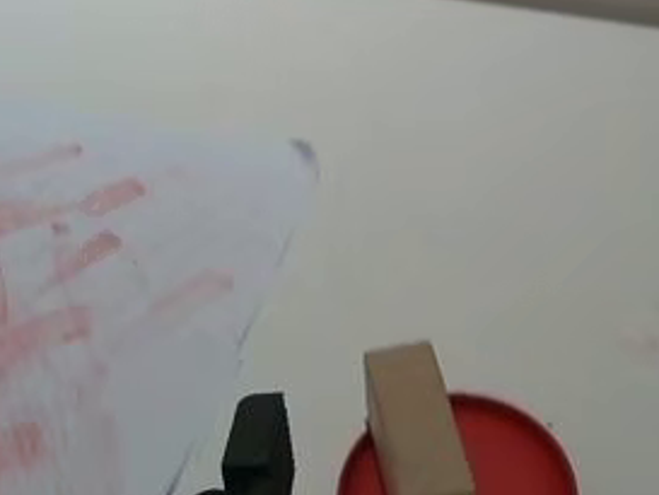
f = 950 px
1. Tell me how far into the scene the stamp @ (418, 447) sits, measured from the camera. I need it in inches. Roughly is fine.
9 inches.
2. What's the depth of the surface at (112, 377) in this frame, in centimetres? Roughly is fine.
29 centimetres.
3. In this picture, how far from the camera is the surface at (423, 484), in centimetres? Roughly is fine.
22 centimetres.
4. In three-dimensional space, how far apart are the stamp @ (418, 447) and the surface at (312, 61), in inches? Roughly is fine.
8 inches.
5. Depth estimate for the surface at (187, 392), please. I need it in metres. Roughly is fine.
0.29 metres.
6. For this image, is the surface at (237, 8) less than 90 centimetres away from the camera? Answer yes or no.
Yes.
